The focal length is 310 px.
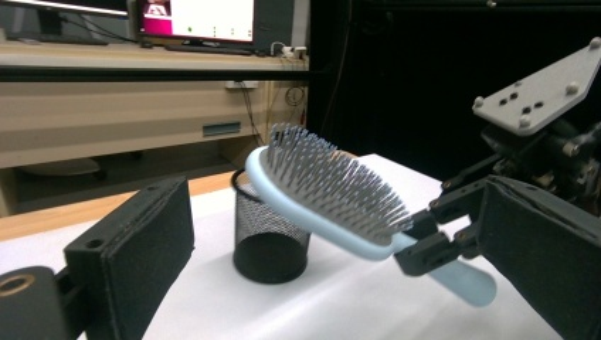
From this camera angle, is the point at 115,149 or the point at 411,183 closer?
the point at 411,183

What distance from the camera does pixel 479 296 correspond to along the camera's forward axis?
237mm

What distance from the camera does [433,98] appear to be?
4.372 ft

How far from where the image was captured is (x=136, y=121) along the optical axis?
4.413ft

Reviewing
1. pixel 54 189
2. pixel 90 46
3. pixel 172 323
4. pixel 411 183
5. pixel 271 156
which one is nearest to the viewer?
pixel 271 156

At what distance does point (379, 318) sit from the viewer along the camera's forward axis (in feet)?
0.93

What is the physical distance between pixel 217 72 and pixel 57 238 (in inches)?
36.69

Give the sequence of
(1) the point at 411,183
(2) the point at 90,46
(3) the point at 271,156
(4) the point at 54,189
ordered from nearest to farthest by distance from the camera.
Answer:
(3) the point at 271,156 < (1) the point at 411,183 < (2) the point at 90,46 < (4) the point at 54,189

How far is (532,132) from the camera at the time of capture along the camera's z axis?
6.93 inches

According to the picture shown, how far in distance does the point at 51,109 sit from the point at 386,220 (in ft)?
4.57

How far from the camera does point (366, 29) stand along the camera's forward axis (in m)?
1.48

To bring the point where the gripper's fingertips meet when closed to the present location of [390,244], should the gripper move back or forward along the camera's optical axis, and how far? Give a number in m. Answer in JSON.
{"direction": "forward", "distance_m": 0.092}

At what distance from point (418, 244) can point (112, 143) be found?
56.40 inches

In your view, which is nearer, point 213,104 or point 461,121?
point 461,121

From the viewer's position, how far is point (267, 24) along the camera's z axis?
17.827ft

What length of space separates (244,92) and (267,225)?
1.43 meters

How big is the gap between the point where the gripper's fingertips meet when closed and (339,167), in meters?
0.09

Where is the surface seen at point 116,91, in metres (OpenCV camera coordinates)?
(-0.754, -0.322, 1.250)

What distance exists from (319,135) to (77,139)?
3.557 feet

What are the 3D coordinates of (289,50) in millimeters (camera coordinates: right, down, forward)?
(-69, -721, 1850)

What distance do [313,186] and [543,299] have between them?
129 mm

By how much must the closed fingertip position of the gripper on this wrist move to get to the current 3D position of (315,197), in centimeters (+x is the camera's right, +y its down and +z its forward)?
(-0.1, 0.9, 7.4)

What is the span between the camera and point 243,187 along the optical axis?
0.31 m

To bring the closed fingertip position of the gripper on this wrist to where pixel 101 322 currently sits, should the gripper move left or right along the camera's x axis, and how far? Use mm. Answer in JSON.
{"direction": "left", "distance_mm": 48}

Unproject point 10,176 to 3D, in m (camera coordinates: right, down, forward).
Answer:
(-1.343, 0.030, 1.411)

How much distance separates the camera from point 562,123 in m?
0.18
